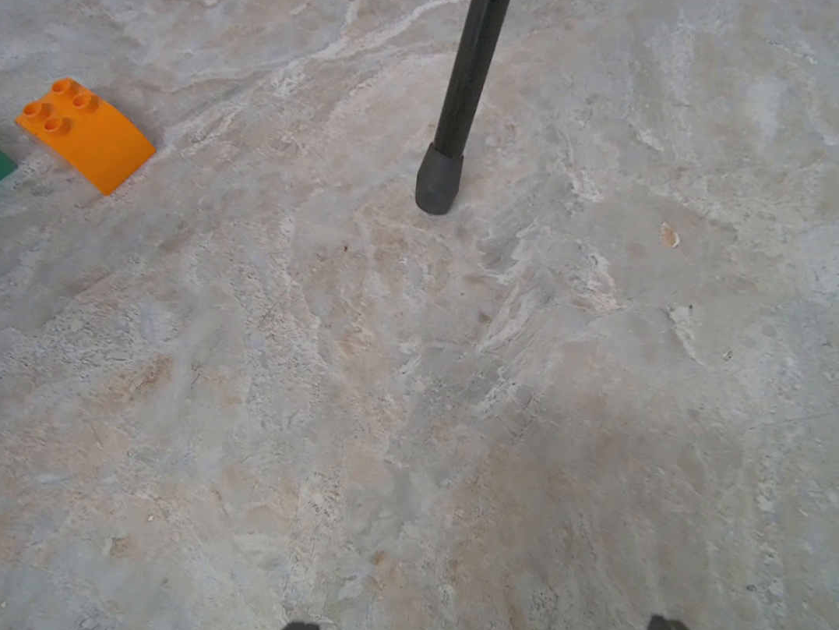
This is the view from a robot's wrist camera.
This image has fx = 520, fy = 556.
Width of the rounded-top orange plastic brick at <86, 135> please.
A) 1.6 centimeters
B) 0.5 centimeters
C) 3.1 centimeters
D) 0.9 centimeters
C)
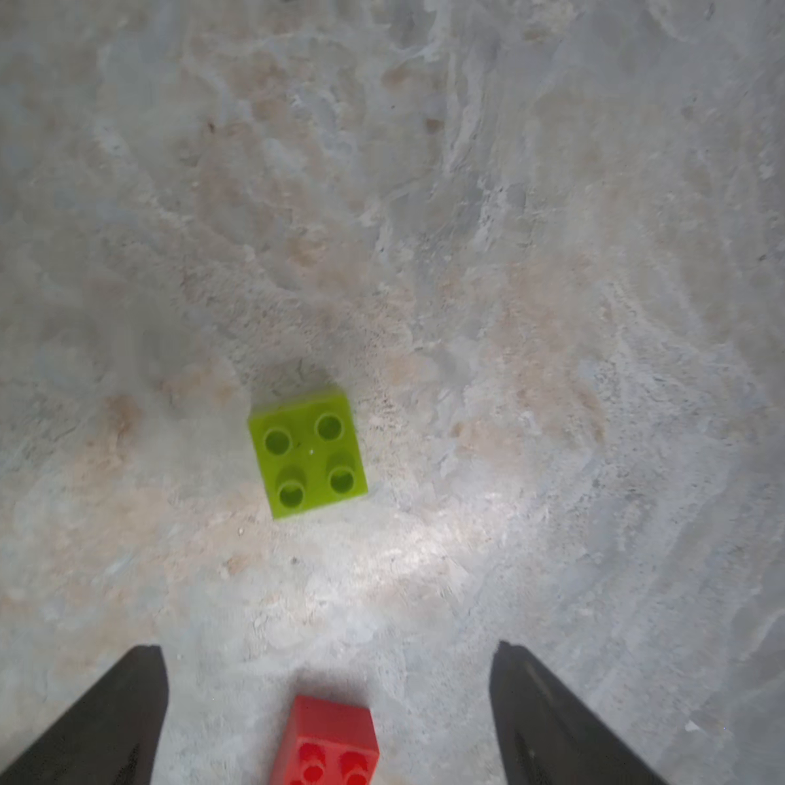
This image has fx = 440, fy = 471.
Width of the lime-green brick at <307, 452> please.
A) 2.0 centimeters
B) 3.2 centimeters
B)
